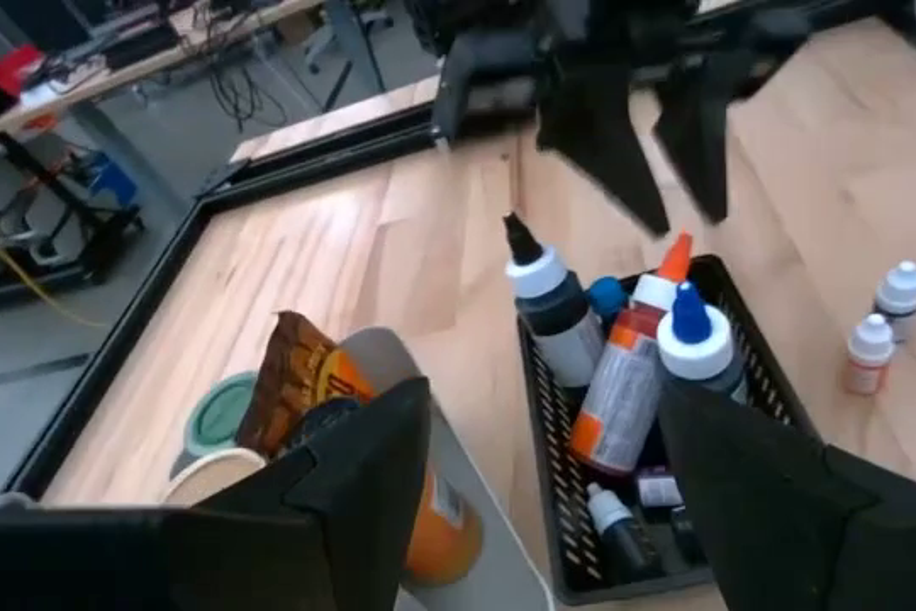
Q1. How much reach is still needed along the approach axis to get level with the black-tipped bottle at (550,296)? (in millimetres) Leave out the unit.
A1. 155

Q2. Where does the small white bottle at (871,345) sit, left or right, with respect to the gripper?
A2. right

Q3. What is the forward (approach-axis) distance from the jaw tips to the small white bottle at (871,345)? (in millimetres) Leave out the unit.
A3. 130

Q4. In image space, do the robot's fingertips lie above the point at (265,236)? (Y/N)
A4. N

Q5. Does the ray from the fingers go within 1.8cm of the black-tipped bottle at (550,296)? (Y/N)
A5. N

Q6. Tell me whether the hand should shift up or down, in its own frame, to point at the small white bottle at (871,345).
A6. down

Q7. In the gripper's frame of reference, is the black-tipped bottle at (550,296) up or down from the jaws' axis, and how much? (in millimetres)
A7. 29 down

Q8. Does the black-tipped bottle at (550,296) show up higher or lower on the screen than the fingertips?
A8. higher

